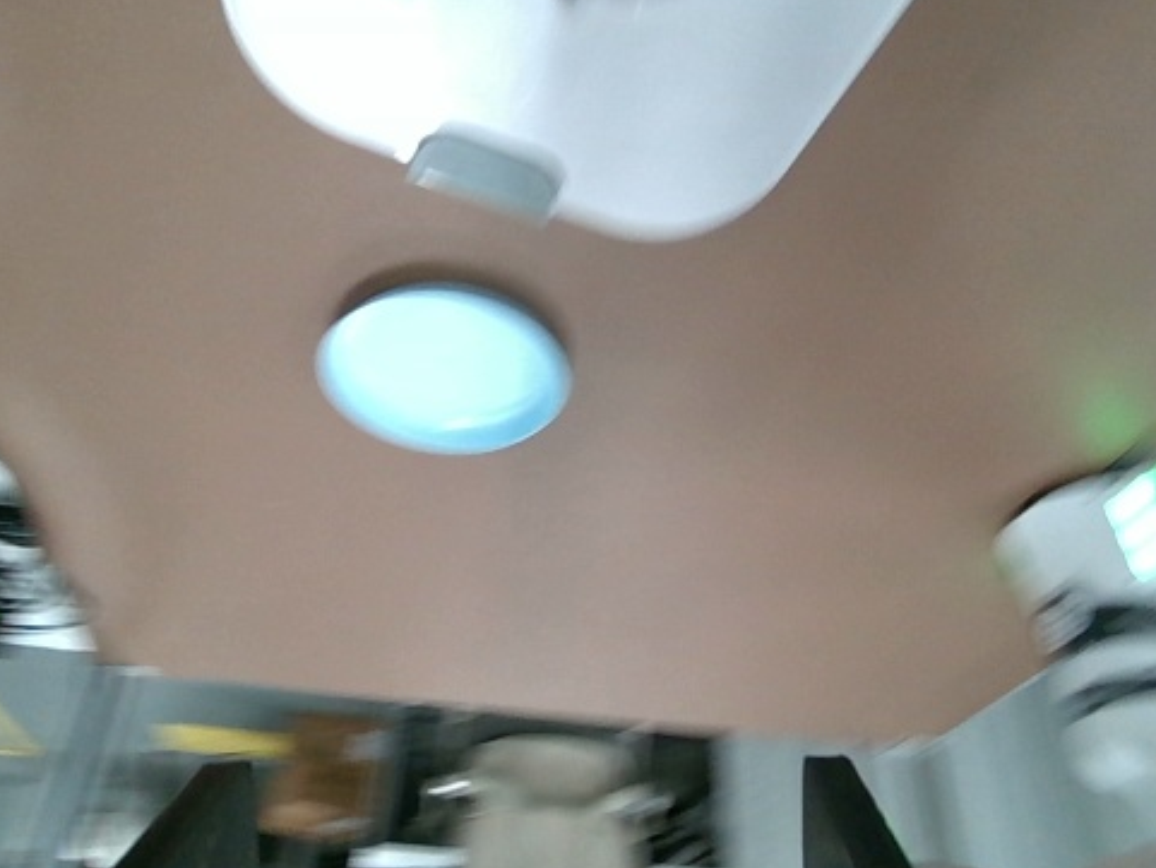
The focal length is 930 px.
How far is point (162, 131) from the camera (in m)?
0.579
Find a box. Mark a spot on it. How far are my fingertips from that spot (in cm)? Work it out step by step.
Where the fingertips would meet: pixel (530, 775), depth ≈ 16.4 cm
Box: pixel (729, 75), depth ≈ 36.9 cm
Forward = object depth - fingertip depth = 36.9 - 16.4 = 20.5 cm
Right of the fingertips ≈ 6.6 cm
Down from the fingertips ≈ -20.3 cm
Distance = √(forward² + right² + down²) = √(20.5² + 6.6² + (-20.3)²) = 29.6 cm
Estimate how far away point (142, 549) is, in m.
1.019
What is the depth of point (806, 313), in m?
0.689
